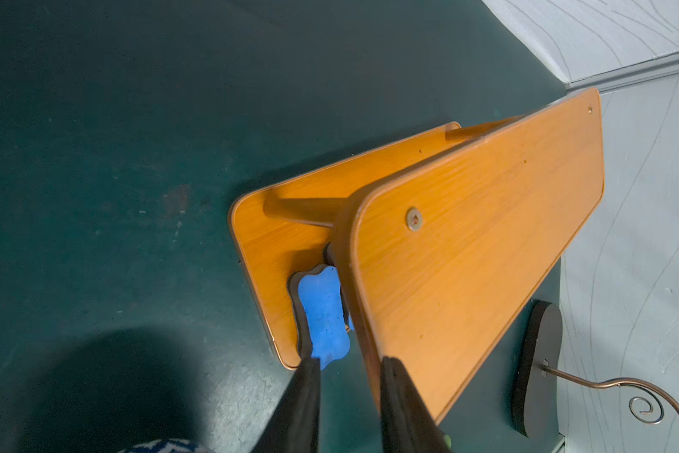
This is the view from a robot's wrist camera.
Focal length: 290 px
The range from the camera to the metal screw at x=414, y=218 is 10.2 centimetres.
Lining the jaws up with the metal screw at x=414, y=218 requires a translation of 2.2 centimetres to the right and 4.0 centimetres up.
